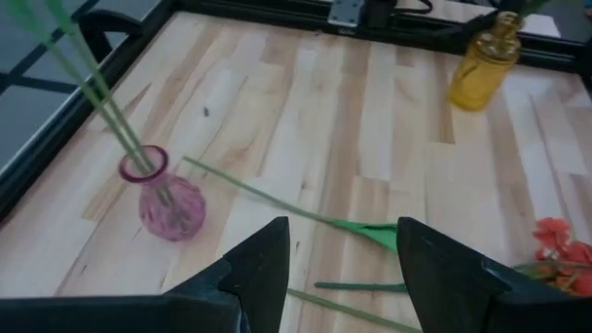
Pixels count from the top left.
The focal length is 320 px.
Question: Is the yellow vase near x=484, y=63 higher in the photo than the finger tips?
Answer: yep

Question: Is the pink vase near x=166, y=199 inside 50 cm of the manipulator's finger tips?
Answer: yep

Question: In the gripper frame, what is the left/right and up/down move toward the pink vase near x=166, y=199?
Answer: 14.0 cm to the left and 5.5 cm down

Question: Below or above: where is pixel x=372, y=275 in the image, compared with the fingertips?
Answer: below

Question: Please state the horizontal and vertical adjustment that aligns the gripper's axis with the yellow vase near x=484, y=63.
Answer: 21.3 cm to the right and 5.7 cm up

